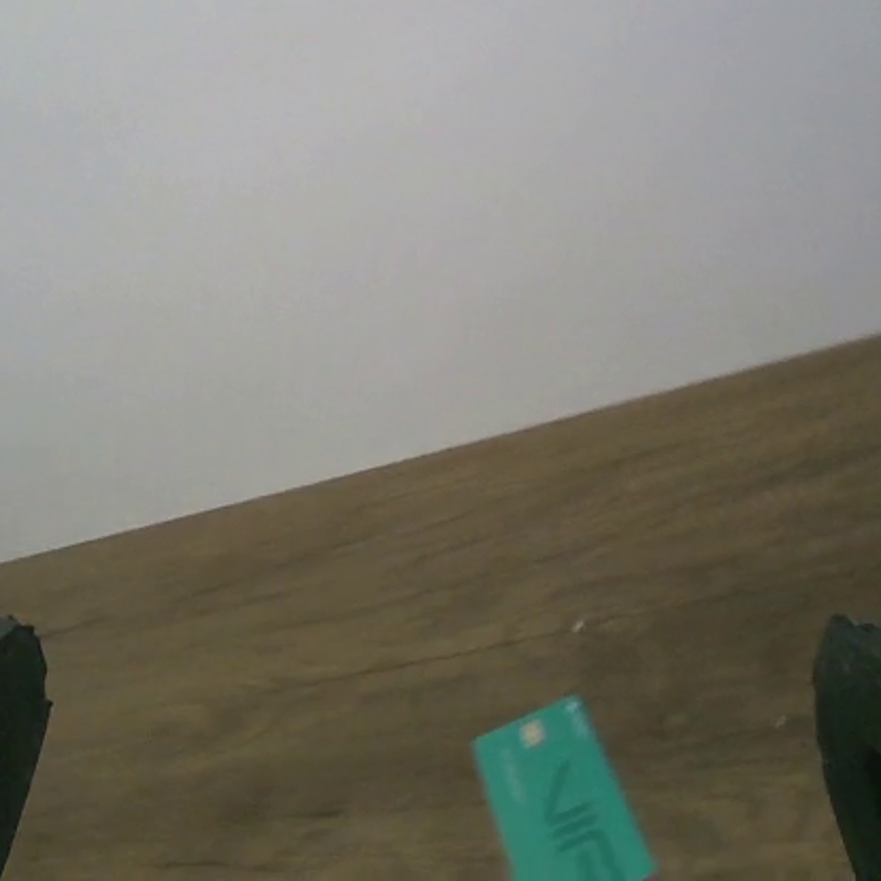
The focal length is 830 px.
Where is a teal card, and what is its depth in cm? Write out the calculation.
Location: (556, 801)
Edge pixels: (501, 836), (617, 783)
Size in pixels = √((617 - 501)² + (836 - 783)²) = 128 px
Real size ≈ 5.4 cm
Depth = focal length × real size / size in pixels = 830 × 5.4 / 128 = 35.0 cm
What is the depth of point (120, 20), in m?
0.41
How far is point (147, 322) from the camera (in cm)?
52.2
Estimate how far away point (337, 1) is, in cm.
40.3
